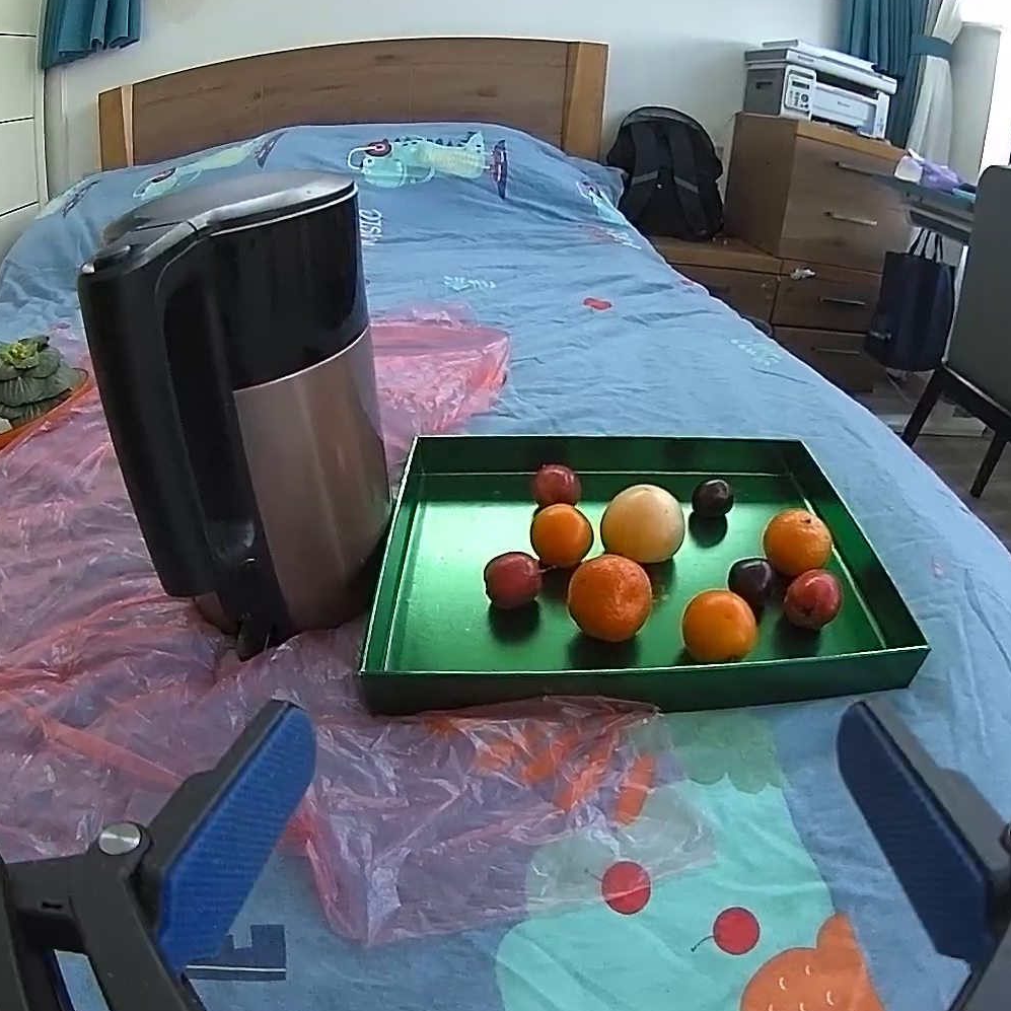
Query: Seen from the wrist camera, is moving the green tray at <433, 645> toward the kettle a move to the right or to the left?
Result: left
Query: Would the orange at <607, 594> turn out narrow enough for fingers spreading to 11 cm?
Result: yep
Query: Which direction, right or left, gets the green tray at <433, 645> over to the orange at <607, 594>?
Result: right
Query: Image-space vertical direction of the orange at <607, 594> relative to the kettle: up or down?
Result: down
